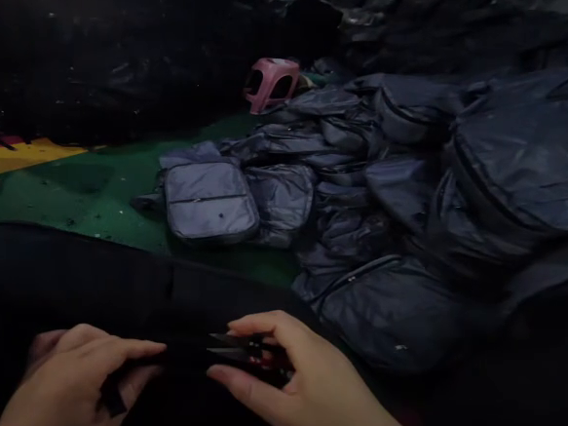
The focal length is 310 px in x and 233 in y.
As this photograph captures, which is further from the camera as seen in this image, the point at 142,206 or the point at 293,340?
the point at 142,206

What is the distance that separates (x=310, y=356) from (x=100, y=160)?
1.606 m

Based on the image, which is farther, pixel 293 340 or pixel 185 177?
pixel 185 177

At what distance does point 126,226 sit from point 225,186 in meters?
0.465

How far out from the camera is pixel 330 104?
5.215 ft

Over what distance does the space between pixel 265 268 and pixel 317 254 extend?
0.688 ft

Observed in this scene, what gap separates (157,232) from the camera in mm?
1165

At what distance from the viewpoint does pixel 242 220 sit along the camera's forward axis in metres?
1.167

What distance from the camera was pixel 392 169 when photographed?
1.256 m

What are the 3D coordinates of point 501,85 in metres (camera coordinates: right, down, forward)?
(0.603, -0.501, 1.142)

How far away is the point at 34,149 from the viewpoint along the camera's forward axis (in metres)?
1.260

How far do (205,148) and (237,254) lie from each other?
0.761 metres

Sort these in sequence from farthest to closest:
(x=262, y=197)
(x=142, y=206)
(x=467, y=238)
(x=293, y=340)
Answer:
(x=262, y=197) → (x=142, y=206) → (x=467, y=238) → (x=293, y=340)

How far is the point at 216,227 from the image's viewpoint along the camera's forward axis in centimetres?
111.4

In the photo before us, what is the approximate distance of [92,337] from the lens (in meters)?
0.202

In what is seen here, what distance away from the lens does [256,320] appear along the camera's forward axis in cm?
24.7

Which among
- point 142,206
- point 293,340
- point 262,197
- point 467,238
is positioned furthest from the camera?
point 262,197

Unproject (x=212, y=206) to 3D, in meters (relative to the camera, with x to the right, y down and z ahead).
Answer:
(-0.278, -0.034, 1.184)

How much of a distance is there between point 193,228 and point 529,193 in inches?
36.27

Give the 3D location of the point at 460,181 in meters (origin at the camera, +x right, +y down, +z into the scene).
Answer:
(0.483, -0.124, 1.107)

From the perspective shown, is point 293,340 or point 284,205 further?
point 284,205

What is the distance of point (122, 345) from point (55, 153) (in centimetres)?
159.6

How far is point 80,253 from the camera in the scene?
25.0 centimetres
